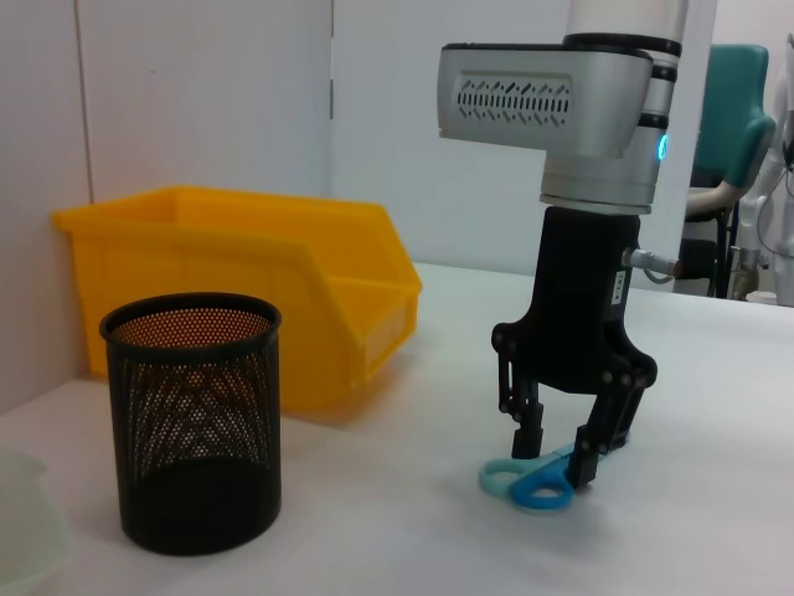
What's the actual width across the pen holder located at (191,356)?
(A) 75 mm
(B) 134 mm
(A) 75 mm
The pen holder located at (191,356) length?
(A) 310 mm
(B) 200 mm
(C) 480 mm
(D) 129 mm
(D) 129 mm
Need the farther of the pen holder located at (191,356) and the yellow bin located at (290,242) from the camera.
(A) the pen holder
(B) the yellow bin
(B) the yellow bin
